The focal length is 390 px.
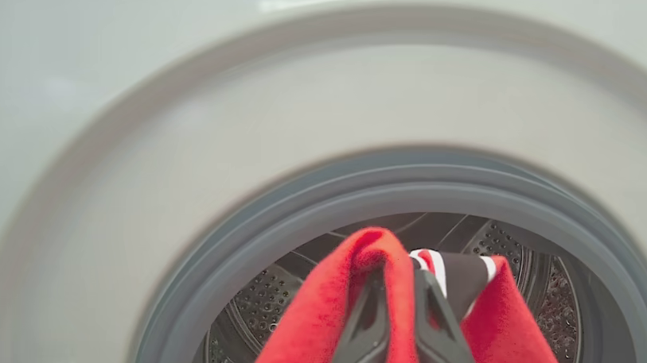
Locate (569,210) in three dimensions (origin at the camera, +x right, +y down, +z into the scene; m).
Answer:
(0.119, 0.014, 0.174)

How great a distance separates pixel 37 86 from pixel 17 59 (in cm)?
1.1

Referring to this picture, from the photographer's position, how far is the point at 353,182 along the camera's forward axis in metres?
0.179

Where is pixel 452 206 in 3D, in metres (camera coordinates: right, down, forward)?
(0.061, 0.012, 0.179)

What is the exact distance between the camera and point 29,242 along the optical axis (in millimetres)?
180

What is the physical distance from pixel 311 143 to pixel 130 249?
93 millimetres

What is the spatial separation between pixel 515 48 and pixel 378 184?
3.41 inches

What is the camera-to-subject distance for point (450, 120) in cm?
17.5

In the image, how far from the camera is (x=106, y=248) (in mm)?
187

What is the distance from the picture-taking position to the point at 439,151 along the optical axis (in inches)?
7.06

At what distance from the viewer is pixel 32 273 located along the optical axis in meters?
0.187

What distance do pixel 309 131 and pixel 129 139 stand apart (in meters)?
0.072

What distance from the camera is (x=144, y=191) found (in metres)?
0.182

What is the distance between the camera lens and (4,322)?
7.45 inches

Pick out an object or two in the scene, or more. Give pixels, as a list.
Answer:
- steel drum (261, 299)
